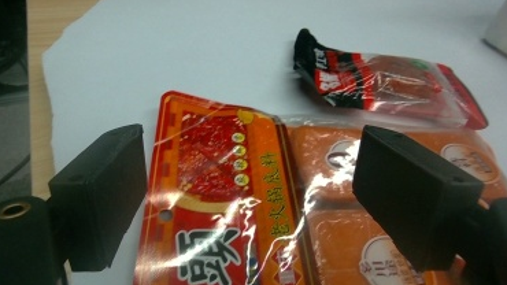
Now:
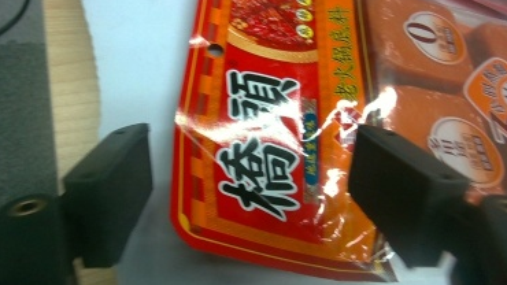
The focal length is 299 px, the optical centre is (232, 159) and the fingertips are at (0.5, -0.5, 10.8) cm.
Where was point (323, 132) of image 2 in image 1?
[263, 274]
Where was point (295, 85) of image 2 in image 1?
[236, 233]
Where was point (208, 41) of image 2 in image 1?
[159, 208]
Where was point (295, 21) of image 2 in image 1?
[233, 172]
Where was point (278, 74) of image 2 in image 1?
[220, 226]
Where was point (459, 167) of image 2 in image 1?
out of view
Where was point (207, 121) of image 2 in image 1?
out of view
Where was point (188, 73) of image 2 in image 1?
[142, 244]
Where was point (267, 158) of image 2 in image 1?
out of view
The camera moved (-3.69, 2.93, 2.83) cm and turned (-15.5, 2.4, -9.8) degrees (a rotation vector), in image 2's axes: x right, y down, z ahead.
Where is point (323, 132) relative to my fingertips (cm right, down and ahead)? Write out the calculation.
Match in image 1: (263, 274)
Lens distortion: small
With the camera's turn undone = (263, 274) rotated by (15.5, -2.4, 9.8) degrees = (237, 190)
Disparity in x = 237 − 323 = -86 px
Pixels from centre = 237 − 232 = 5 px
Depth = (focal length × move right − pixels from centre × move ahead) / disparity = (299 × (-3.69) − 5 × 2.83) / (-86) = (-1103.31 − 14.15) / (-86) = -1117.46 / (-86) = 13.0 cm
Right of the camera = (x − centre x) × depth / focal length = (323 − 232) × 13.0 / 299 = 4.0 cm
Down from the camera = (y − centre y) × depth / focal length = (132 − 159) × 13.0 / 299 = -1.2 cm
Offset = (right, down, depth) − fingertips = (4.0, -1.2, 13.0) − (0.5, -0.5, 10.8) = (3.5, -0.7, 2.2) cm
Between the fingers? no
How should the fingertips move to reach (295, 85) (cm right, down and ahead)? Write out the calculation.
Match in image 1: (236, 233)
Lens distortion: small
With the camera's turn undone = (236, 233) rotated by (15.5, -2.4, 9.8) degrees = (218, 150)
Disparity in x = 218 − 295 = -77 px
Pixels from centre = 218 − 232 = -14 px
Depth = (focal length × move right − pixels from centre × move ahead) / disparity = (299 × (-3.69) − (-14) × 2.83) / (-77) = (-1103.31 − (-39.62)) / (-77) = -1063.69 / (-77) = 13.8 cm
Right of the camera = (x − centre x) × depth / focal length = (295 − 232) × 13.8 / 299 = 2.9 cm
Down from the camera = (y − centre y) × depth / focal length = (85 − 159) × 13.8 / 299 = -3.4 cm
Offset = (right, down, depth) − fingertips = (2.9, -3.4, 13.8) − (0.5, -0.5, 10.8) = (2.4, -2.9, 3.0) cm
Between the fingers? no
